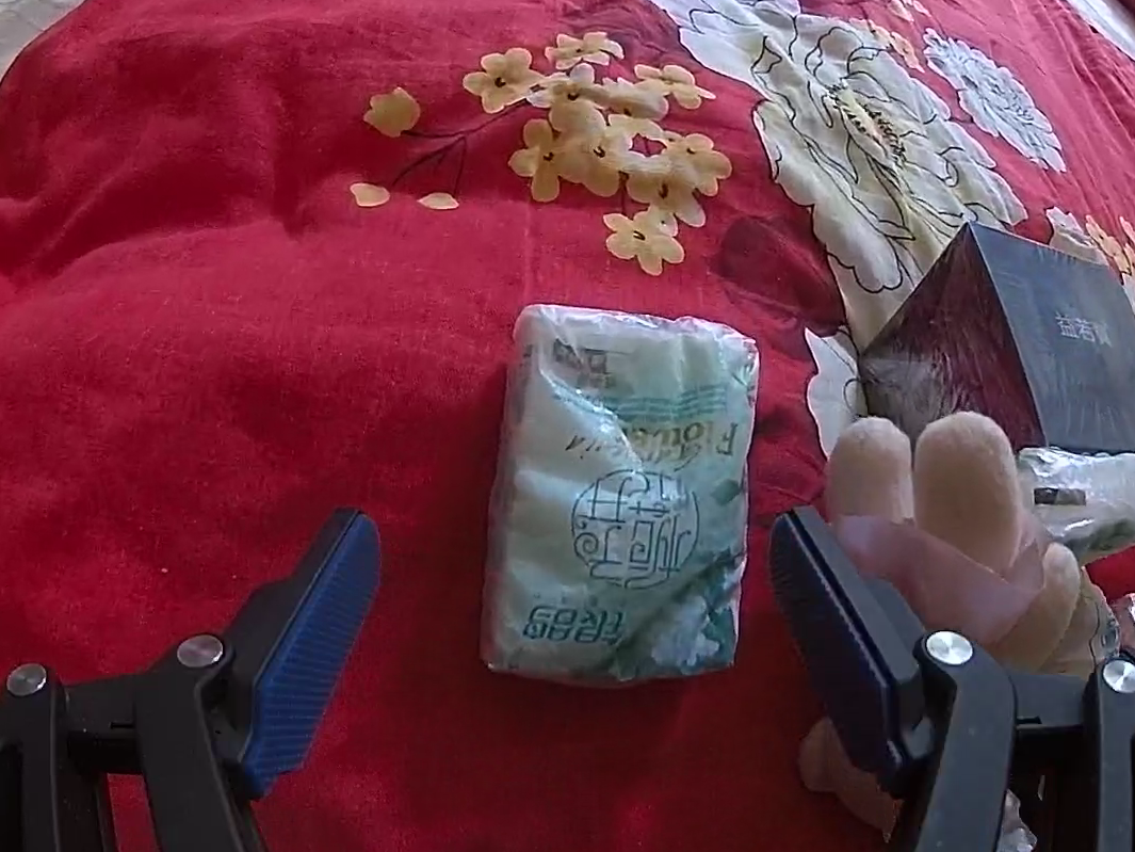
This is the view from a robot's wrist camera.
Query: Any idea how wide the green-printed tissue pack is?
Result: Approximately 0.052 metres.
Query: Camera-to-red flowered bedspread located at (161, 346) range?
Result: Approximately 0.127 metres.
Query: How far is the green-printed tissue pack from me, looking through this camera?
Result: Approximately 0.122 metres.
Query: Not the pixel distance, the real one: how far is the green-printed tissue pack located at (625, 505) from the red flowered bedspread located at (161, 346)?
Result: Approximately 0.108 metres.
